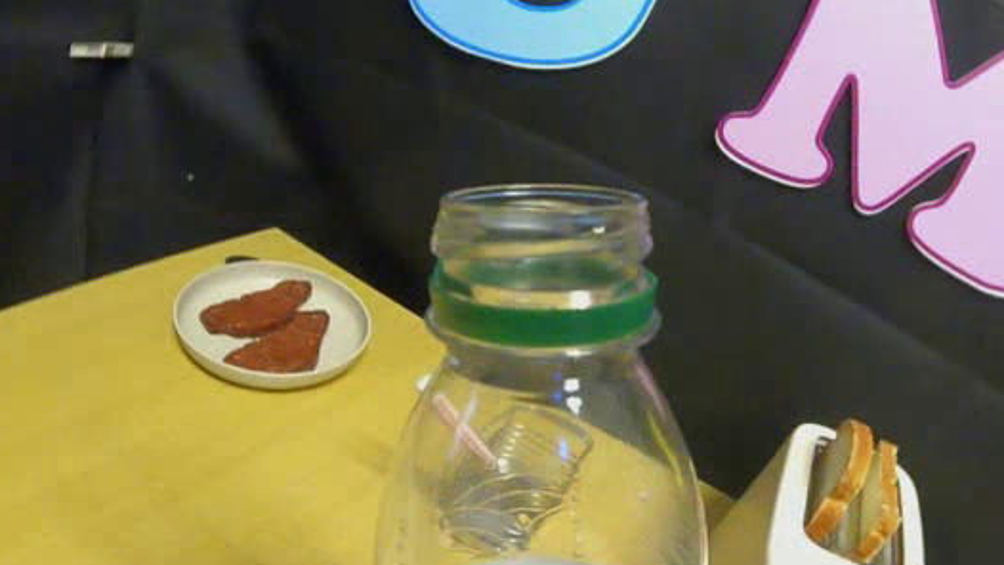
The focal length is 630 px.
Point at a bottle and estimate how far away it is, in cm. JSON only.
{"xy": [543, 535], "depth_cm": 8.9}
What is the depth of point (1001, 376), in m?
0.512
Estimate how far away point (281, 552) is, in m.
0.394
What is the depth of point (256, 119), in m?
0.734
